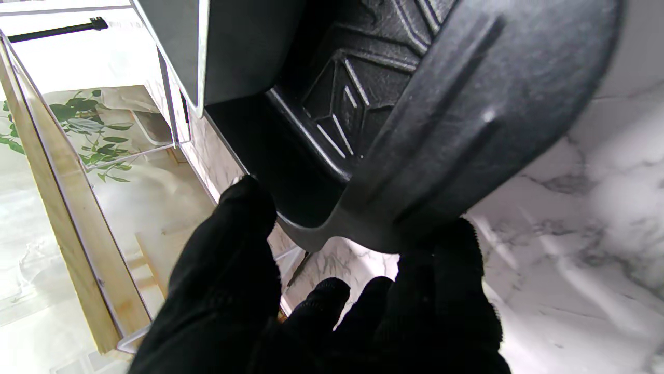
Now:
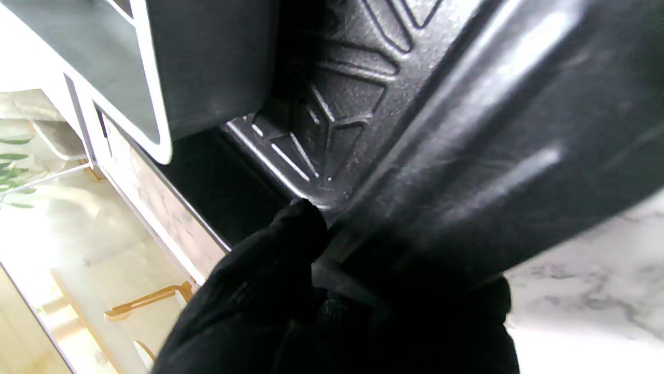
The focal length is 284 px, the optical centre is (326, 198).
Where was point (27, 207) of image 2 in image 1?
[124, 181]
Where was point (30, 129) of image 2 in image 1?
[131, 118]
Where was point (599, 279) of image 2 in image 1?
[596, 234]
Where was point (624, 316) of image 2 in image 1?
[622, 273]
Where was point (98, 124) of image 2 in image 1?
[182, 110]
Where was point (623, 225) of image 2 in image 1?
[614, 175]
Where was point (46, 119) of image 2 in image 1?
[143, 111]
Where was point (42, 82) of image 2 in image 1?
[143, 78]
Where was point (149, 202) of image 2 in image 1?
[215, 180]
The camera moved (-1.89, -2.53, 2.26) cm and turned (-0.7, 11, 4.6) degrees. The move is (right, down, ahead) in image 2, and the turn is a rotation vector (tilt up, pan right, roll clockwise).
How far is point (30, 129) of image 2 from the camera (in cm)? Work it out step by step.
In image 1: (131, 118)
Lens distortion: small
Corrected for the turn = (131, 118) rotated by (0.7, -11, -4.6) degrees = (29, 121)
Shift in y = 121 − 129 = -8 px, too small to triangulate
Depth by eye ≈ 74.0 cm
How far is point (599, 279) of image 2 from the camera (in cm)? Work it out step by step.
In image 1: (596, 234)
Lens distortion: small
Corrected for the turn = (596, 234) rotated by (0.7, -11, -4.6) degrees = (509, 209)
Shift in x = 509 − 599 = -90 px
Pixels from centre = 509 − 326 = 183 px
Depth = (focal length × move right − pixels from centre × move ahead) ÷ shift = (284 × (-1.89) − 183 × 2.26) ÷ (-90) = (-536.76 − 413.58) ÷ (-90) = -950.34 ÷ (-90) = 10.6 cm
